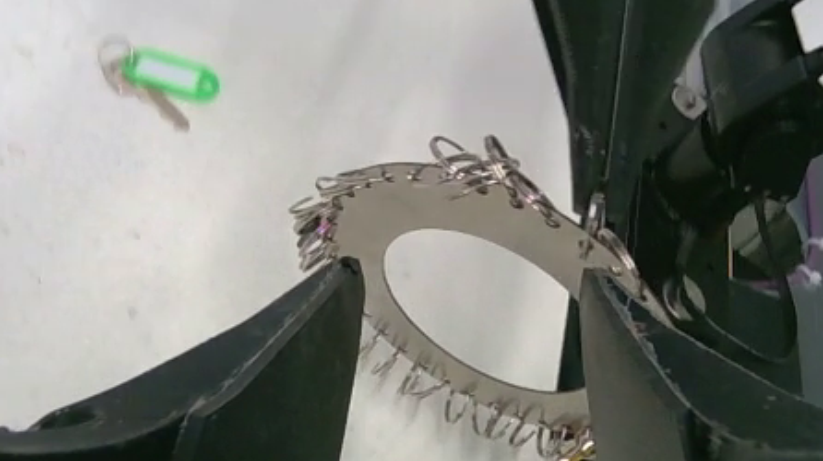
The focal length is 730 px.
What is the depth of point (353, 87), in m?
0.430
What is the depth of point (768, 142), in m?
0.371
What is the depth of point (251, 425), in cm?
8.5
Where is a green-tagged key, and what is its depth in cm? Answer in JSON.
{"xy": [155, 69], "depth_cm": 38.1}
